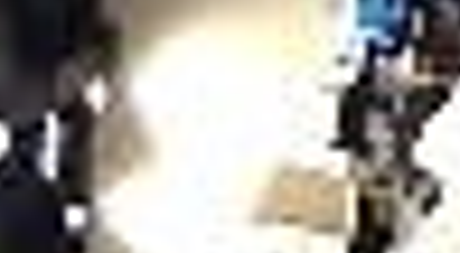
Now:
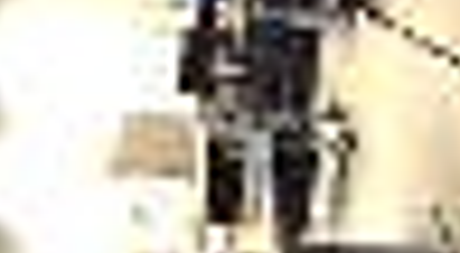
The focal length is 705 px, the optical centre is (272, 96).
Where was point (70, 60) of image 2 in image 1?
[227, 104]
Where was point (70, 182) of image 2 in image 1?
[212, 223]
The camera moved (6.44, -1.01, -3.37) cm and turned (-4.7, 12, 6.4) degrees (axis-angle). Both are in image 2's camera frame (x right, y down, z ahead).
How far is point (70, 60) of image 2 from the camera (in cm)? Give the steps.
Same point in image 1: (227, 104)
Lens distortion: small
Corrected for the turn = (227, 104) rotated by (4.7, -12, -6.4) degrees = (72, 59)
Parallax in x = 72 - 70 = 2 px, too small to triangulate
Estimated depth ≈ 587.0 cm
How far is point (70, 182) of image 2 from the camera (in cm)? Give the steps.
Same point in image 1: (212, 223)
Lens distortion: too large to triangulate
Estimated depth ≈ 616.7 cm
